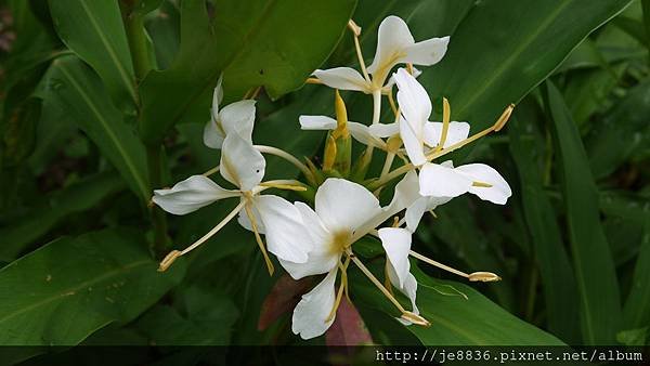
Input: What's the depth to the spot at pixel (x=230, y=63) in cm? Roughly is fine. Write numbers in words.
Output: sixty centimetres
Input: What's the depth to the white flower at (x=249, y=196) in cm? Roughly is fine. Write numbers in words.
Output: fifty-six centimetres
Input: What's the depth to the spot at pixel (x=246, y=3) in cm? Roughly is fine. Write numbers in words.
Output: fifty-seven centimetres
